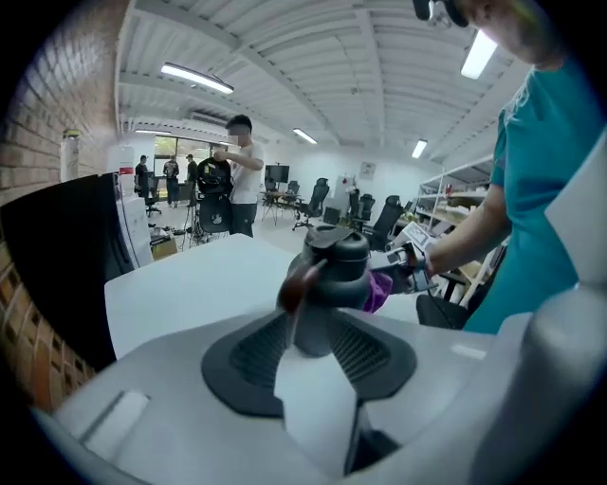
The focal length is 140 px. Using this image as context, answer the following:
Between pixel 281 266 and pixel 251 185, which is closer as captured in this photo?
pixel 281 266

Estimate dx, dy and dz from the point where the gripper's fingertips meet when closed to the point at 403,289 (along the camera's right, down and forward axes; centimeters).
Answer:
(21.5, 5.7, 17.1)

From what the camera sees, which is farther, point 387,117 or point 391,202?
point 387,117

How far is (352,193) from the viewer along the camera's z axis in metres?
3.436

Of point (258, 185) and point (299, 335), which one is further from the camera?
point (258, 185)

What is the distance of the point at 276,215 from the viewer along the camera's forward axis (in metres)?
4.085

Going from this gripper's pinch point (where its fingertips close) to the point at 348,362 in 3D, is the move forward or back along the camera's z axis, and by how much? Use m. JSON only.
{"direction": "back", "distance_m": 0.026}

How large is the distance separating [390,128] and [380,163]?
124.3 cm

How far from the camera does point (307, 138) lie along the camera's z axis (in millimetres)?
3698

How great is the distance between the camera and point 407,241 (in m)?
0.289

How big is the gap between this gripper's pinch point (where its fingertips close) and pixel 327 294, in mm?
76

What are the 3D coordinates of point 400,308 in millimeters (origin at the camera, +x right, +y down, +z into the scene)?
(287, 204, 364)

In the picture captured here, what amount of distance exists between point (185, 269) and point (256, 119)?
14.492 feet

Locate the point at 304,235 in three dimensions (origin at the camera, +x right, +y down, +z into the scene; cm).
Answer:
(-1.4, -12.3, 302.4)

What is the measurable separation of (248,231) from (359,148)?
180.25 inches

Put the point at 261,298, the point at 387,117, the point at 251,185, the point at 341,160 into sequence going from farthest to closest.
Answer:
the point at 341,160 > the point at 387,117 > the point at 251,185 > the point at 261,298

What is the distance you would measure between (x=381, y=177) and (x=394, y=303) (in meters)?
4.645

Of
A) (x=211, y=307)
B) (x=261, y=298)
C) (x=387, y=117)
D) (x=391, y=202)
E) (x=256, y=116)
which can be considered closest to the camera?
(x=211, y=307)

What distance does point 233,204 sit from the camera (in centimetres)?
109.8

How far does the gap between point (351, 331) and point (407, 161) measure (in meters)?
5.212

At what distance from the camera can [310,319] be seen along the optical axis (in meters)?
0.196

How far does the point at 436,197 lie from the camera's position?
2.263m

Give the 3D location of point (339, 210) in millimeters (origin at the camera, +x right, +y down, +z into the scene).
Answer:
(999, -911, 4163)

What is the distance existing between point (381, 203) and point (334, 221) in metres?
1.620

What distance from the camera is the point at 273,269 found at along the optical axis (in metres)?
0.475

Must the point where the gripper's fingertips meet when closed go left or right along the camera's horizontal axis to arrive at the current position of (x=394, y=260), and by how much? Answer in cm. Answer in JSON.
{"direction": "right", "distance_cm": 17.6}

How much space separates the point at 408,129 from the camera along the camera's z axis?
2415mm
